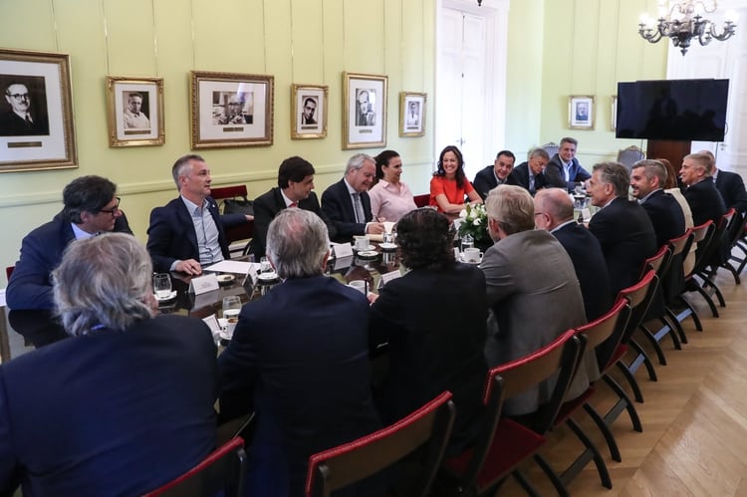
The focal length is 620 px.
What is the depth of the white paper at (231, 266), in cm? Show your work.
Edge pixels: (204, 267), (255, 271)
Real size ≈ 28.2 cm
Apparent size = √((255 - 204)² + (271 - 267)²) = 51 px
Depth = focal length × real size / apparent size = 620 × 28.2 / 51 = 342.8 cm
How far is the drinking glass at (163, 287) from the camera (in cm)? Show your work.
Edge pixels: (162, 273), (162, 299)
Real size ≈ 12.1 cm
Apparent size = 299 - 273 = 26 px
Depth = focal length × real size / apparent size = 620 × 12.1 / 26 = 288.5 cm
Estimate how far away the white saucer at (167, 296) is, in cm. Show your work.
Edge pixels: (154, 295), (176, 295)
Real size ≈ 10.2 cm
Apparent size = 176 - 154 = 22 px
Depth = focal length × real size / apparent size = 620 × 10.2 / 22 = 287.5 cm
